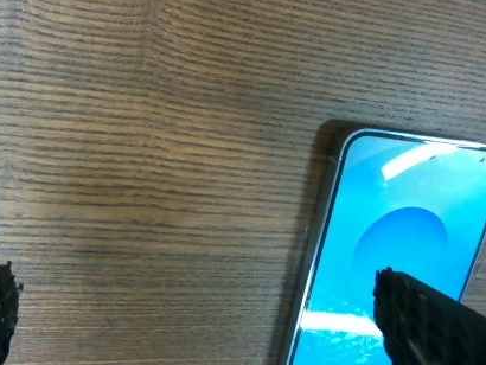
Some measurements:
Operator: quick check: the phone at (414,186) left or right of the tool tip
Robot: Right.
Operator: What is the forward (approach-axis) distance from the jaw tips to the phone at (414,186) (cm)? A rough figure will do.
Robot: Approximately 5 centimeters.
